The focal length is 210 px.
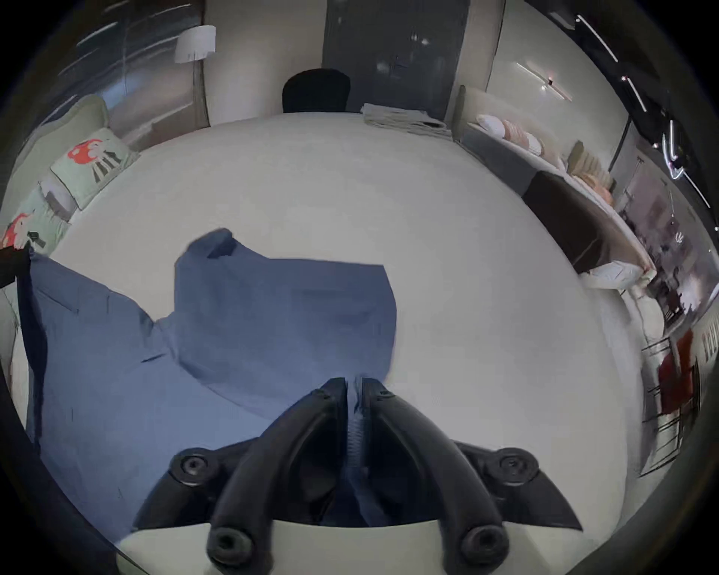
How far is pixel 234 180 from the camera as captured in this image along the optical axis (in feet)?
0.900

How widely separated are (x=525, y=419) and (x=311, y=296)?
7.89 inches

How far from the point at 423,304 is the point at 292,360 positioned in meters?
0.111

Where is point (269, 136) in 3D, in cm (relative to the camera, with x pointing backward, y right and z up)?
(-44.2, -24.1, 40.8)

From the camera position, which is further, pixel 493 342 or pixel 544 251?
pixel 544 251

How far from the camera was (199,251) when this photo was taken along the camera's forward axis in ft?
0.547

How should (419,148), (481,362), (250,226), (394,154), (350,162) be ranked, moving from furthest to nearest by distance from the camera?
1. (419,148)
2. (394,154)
3. (350,162)
4. (250,226)
5. (481,362)

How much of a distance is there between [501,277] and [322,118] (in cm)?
80.6

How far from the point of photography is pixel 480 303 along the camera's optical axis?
7.07 inches

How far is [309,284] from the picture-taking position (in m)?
0.157

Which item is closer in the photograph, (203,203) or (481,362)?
(481,362)

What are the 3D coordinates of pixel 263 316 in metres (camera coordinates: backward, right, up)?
(-0.137, -0.066, -0.020)

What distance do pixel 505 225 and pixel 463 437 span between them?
30.5cm

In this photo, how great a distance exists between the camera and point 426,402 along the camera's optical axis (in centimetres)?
12.6

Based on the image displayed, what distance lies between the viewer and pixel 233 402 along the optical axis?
4.13 inches

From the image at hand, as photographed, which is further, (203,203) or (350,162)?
(350,162)

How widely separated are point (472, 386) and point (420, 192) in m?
0.267

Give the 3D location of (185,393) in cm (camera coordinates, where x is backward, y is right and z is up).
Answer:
(-10.1, -11.8, -7.1)

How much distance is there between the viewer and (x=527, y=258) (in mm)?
235

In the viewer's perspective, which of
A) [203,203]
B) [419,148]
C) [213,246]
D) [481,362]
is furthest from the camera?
[419,148]

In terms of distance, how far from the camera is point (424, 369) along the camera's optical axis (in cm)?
14.0

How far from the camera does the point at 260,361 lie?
0.121m
